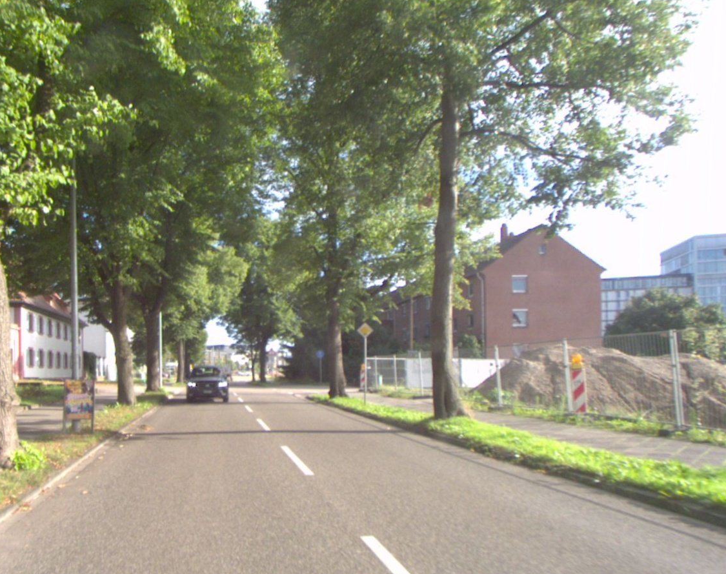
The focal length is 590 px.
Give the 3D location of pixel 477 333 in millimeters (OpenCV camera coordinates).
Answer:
(8740, 4078, 53103)

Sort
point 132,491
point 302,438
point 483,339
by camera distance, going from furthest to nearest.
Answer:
point 483,339, point 302,438, point 132,491

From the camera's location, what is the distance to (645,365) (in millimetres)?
30775

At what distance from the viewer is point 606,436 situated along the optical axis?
13339mm

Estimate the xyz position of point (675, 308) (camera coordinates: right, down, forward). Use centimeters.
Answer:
(3190, 304, 7535)

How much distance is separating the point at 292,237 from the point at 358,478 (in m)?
21.7

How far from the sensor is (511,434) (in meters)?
12.5

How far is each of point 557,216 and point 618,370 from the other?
17.4m

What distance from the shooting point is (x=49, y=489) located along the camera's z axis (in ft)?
21.9

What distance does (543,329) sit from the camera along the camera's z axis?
52646 mm

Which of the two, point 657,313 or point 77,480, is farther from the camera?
point 657,313

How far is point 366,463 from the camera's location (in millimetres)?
9892

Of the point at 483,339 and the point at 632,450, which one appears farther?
the point at 483,339

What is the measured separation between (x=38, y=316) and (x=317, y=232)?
31187 mm

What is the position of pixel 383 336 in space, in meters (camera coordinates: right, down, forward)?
(1.30, 4.56, 55.95)

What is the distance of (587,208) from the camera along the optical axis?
1489cm

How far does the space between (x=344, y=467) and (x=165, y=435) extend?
580 centimetres

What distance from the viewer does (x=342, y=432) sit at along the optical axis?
14.2 meters

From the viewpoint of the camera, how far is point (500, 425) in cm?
1543

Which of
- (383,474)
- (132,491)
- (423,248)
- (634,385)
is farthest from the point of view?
(634,385)

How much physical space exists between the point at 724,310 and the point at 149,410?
70.4 meters

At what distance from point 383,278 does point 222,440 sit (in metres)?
15.9
